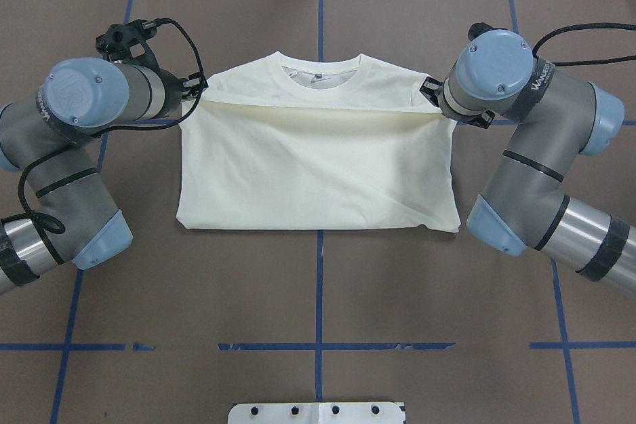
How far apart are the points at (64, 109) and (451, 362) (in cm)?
65.2
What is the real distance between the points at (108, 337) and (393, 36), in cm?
76.1
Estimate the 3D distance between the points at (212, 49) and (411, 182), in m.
0.482
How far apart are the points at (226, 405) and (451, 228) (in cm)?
45.6
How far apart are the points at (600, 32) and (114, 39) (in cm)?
92.3
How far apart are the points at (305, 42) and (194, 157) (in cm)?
33.1
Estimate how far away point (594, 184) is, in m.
0.861
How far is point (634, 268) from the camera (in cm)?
51.0
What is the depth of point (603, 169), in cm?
86.8
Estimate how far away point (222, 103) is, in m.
0.860
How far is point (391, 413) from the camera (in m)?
0.713
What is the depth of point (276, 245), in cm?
81.8
